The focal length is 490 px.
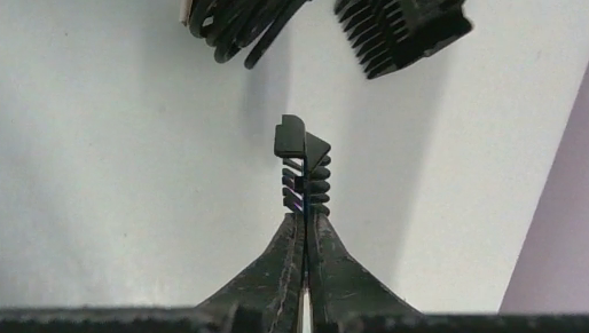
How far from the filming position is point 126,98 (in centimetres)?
14.8

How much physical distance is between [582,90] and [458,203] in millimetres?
215

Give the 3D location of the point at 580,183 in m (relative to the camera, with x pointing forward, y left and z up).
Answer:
(0.456, -0.270, -0.016)

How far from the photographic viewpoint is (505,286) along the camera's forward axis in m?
0.473

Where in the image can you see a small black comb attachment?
(305, 171)

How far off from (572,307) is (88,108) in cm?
49.4

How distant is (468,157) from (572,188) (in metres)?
0.215

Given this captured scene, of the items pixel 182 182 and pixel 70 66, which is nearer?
pixel 70 66

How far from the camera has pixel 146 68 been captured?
5.84 inches

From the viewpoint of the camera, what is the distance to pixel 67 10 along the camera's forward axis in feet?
0.420

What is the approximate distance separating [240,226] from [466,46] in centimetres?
16.0

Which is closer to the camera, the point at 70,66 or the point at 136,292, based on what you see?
the point at 70,66

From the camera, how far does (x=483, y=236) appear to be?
0.382 metres

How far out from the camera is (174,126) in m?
0.162

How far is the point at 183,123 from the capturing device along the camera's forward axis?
164 mm

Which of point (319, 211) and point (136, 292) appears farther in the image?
point (136, 292)

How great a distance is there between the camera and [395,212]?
10.93 inches

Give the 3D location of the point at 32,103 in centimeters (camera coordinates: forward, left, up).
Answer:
(13.1, 6.9, 1.7)
